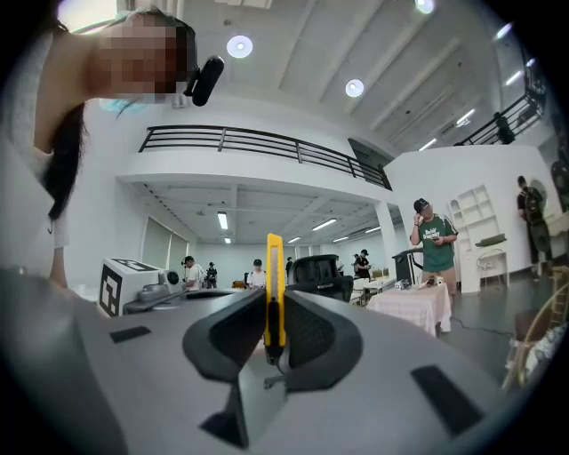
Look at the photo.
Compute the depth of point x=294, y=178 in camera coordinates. approx. 83.8 inches
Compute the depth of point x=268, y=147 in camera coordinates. approx. 95.6 inches
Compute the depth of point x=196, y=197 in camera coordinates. approx. 103.9 inches
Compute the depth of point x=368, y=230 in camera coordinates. approx. 187.4 inches
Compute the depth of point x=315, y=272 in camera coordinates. approx. 27.1 inches
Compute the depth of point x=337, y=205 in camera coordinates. approx. 137.6 inches
